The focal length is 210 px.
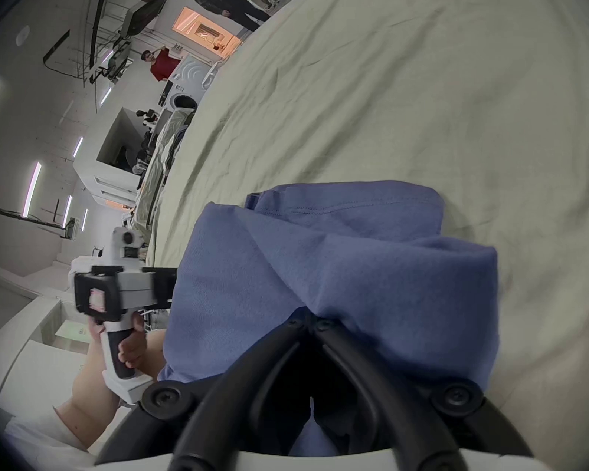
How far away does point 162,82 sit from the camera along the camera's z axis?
16.744 feet

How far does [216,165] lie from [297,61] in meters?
0.204

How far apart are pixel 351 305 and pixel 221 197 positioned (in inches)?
9.04

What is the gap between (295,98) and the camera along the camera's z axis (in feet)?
0.654

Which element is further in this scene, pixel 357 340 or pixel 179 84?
pixel 179 84

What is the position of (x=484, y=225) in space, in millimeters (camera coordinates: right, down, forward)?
(82, -3, 67)

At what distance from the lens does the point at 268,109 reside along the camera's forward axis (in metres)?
0.237

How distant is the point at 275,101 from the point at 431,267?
0.843ft

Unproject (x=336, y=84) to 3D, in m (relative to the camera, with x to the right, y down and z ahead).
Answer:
(0.036, -0.136, 0.156)

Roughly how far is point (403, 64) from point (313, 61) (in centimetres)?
13.6

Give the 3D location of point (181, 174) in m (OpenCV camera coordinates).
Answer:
(-0.353, -0.183, 0.578)

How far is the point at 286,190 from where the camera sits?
15.6 centimetres

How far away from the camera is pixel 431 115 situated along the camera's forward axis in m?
0.091

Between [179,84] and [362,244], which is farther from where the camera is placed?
[179,84]

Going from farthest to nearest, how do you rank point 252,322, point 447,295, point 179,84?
point 179,84 → point 252,322 → point 447,295

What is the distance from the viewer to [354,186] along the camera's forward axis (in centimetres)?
11.9

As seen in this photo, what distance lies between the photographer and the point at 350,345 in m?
0.073

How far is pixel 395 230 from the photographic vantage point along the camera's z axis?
0.311 feet

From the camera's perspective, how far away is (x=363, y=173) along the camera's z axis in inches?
4.68

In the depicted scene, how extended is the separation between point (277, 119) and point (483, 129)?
19.9 cm

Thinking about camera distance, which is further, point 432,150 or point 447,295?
point 432,150

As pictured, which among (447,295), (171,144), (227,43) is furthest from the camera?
(227,43)

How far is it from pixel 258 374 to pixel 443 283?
7.5cm
